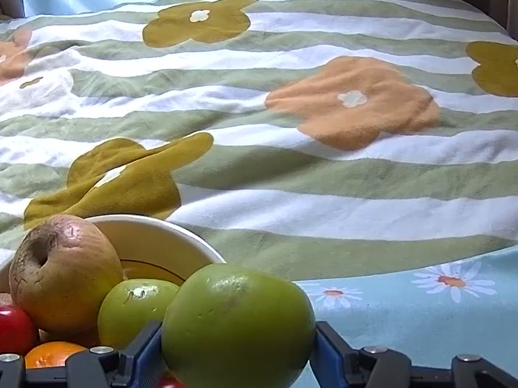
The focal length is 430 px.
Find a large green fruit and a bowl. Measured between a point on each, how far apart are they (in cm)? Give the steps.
Large green fruit: pixel (236, 330), depth ≈ 11.7 cm
Bowl: pixel (157, 249), depth ≈ 27.3 cm
Difference in the image plane ≈ 5.2 cm
Depth difference = 27.3 − 11.7 = 15.6 cm
Total distance = √(difference in the image plane² + depth difference²) = √(5.2² + 15.6²) = 16.4 cm
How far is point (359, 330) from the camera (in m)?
0.24
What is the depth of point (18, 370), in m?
0.08
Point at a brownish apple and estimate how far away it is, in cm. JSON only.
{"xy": [63, 270], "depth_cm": 22.0}
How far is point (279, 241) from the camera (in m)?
0.52
